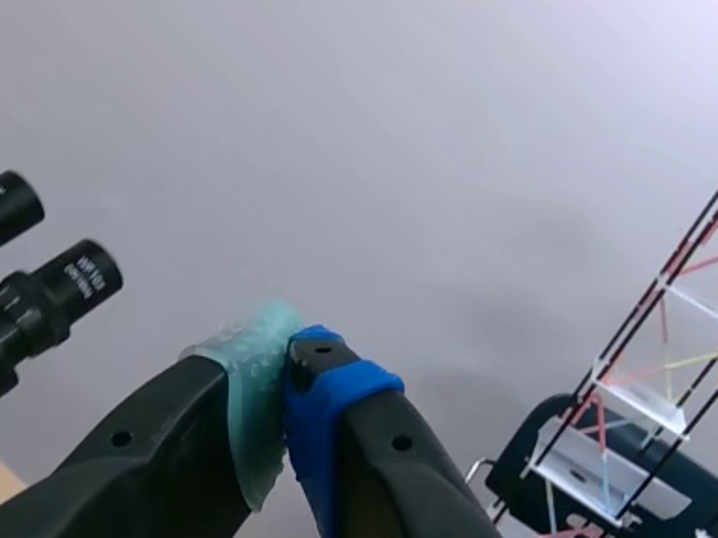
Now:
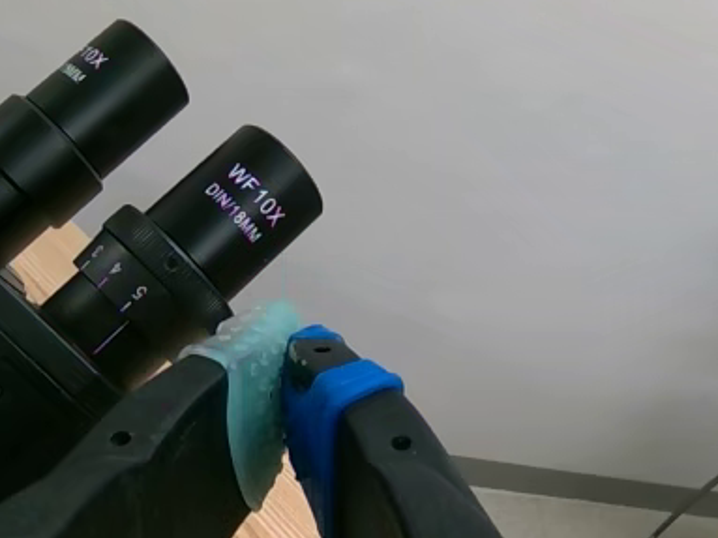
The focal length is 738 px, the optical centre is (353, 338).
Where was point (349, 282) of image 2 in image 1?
[84, 384]
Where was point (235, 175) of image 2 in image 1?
[81, 262]
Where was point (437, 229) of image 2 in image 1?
[170, 343]
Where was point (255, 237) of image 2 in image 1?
[88, 295]
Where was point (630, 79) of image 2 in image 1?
[334, 240]
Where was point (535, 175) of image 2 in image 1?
[257, 305]
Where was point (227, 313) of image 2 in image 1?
[68, 332]
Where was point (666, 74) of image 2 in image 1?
[360, 239]
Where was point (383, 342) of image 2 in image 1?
hidden
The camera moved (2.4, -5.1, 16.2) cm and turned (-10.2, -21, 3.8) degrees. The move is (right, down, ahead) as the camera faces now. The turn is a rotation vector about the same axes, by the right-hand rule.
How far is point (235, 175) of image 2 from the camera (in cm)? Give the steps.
Match in image 1: (81, 262)
Lens distortion: small
Corrected for the turn = (81, 262) rotated by (10.2, 21, -3.8) degrees = (351, 142)
Parallax in x = 351 - 235 = 116 px
Pixels from centre = 351 - 353 = -2 px
Depth = (focal length * move right - pixels from centre * move ahead) / parallax = (738 * 2.4 - (-2) * 16.2) / 116 = (1771.2 - (-32.4)) / 116 = 1803.6 / 116 = 15.5 cm
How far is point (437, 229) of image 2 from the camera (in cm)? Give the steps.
Match in image 1: (170, 343)
Lens distortion: small
Corrected for the turn = (170, 343) rotated by (10.2, 21, -3.8) degrees = (441, 213)
Parallax in y = 213 - 229 = -16 px
Pixels from centre = 213 - 338 = -125 px
Depth = (focal length * move down - pixels from centre * move ahead) / parallax = (738 * (-5.1) - (-125) * 16.2) / (-16) = (-3763.8 - (-2025)) / (-16) = -1738.8 / (-16) = 108.7 cm
